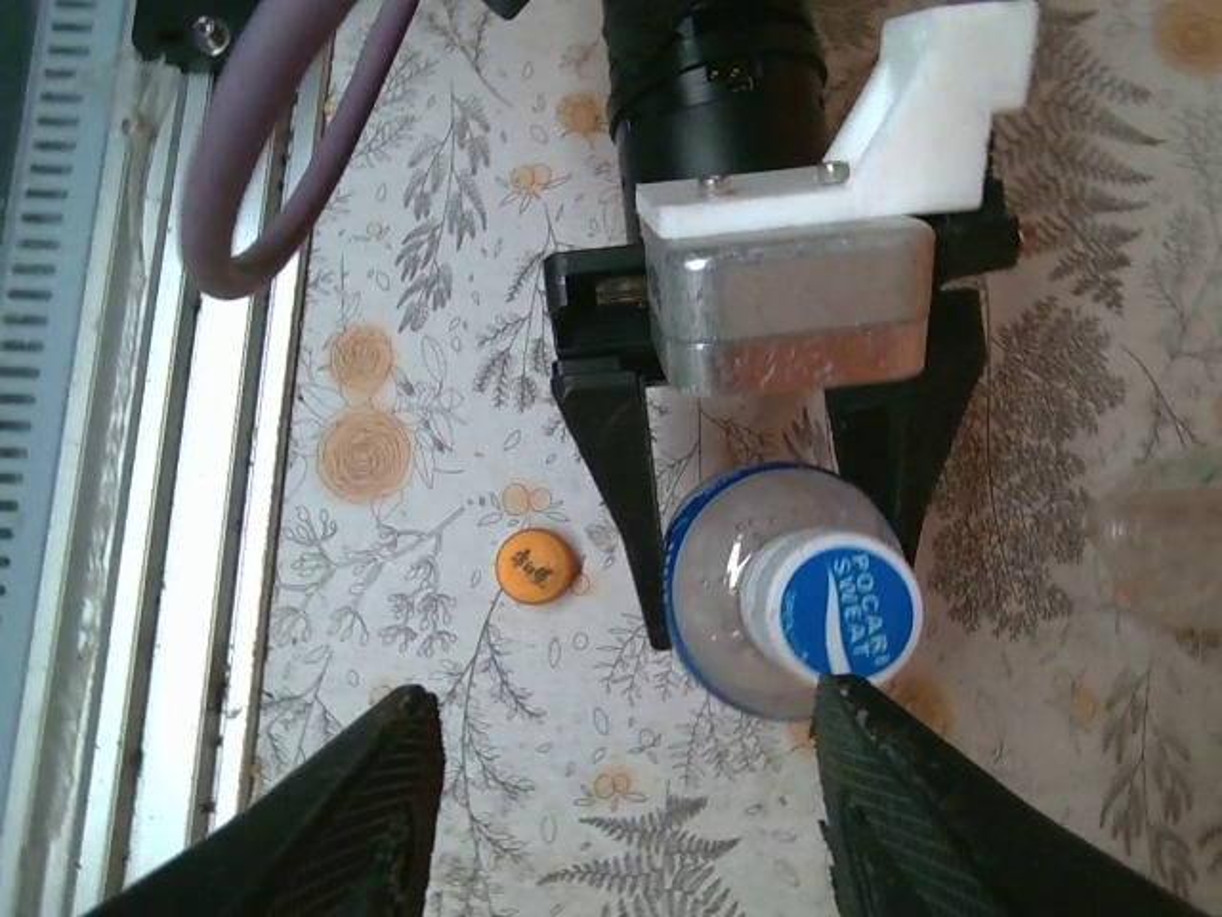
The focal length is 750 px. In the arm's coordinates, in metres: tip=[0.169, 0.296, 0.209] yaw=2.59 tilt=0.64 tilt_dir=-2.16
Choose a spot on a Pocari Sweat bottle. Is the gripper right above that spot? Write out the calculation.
Pocari Sweat bottle: at (732, 640)
Where the gripper would land: (610, 632)
Offset right in the image: about 0.025 m
Offset up in the image: about 0.005 m
Image right, in the arm's axes = (cos(yaw), sin(yaw)) = (cos(2.59), sin(2.59)) = (-0.852, 0.524)
Image up, in the arm's axes = (-sin(yaw), cos(yaw)) = (-0.524, -0.852)
Move = offset right * image right + offset up * image up = 0.025 * (-0.852, 0.524) + 0.005 * (-0.524, -0.852) = (-0.024, 0.009) m
New position = tip + move = (0.169, 0.296) + (-0.024, 0.009) = (0.145, 0.305) m
Distance to move = sqrt((-0.024)^2 + 0.009^2) = 0.026 m
Lined up (within 0.02 m)? 0.026 >= 0.02, so no
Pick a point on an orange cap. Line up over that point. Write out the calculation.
Orange cap: at (539, 566)
Where the gripper would land: (610, 632)
Offset right in the image: about -0.027 m
Offset up in the image: about 0.026 m
Image right, in the arm's axes = (cos(yaw), sin(yaw)) = (cos(2.59), sin(2.59)) = (-0.852, 0.524)
Image up, in the arm's axes = (-sin(yaw), cos(yaw)) = (-0.524, -0.852)
Move = offset right * image right + offset up * image up = -0.027 * (-0.852, 0.524) + 0.026 * (-0.524, -0.852) = (0.009, -0.036) m
New position = tip + move = (0.169, 0.296) + (0.009, -0.036) = (0.178, 0.260) m
Distance to move = sqrt(0.009^2 + (-0.036)^2) = 0.037 m
Lined up to begin with (within 0.02 m)? 0.037 >= 0.02, so no
